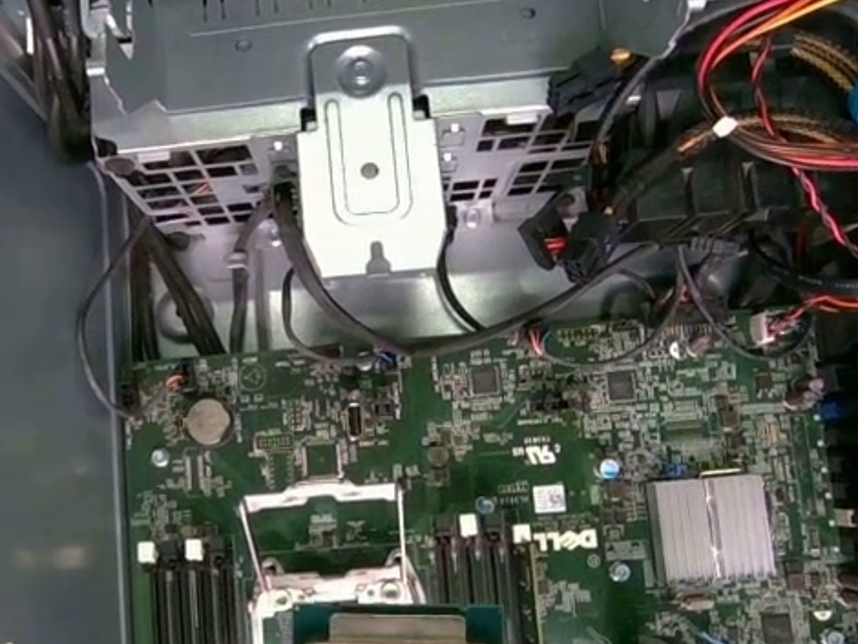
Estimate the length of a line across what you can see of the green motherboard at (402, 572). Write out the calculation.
Physical size ≈ 30.2 cm
Edges: (130, 581), (842, 558)
Size in pixels = sqrt((842 - 130)^2 + (581 - 558)^2) = 712 px
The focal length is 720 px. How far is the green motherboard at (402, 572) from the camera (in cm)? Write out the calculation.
Distance = focal length * physical size / size in pixels = 720 * 30.2 / 712 = 30.5 cm
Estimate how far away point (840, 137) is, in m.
0.220
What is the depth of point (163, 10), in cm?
25.7
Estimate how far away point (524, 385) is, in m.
0.316
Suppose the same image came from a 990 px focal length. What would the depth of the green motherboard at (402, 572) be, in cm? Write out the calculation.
Distance = focal length * physical size / size in pixels = 990 * 30.2 / 712 = 42.0 cm
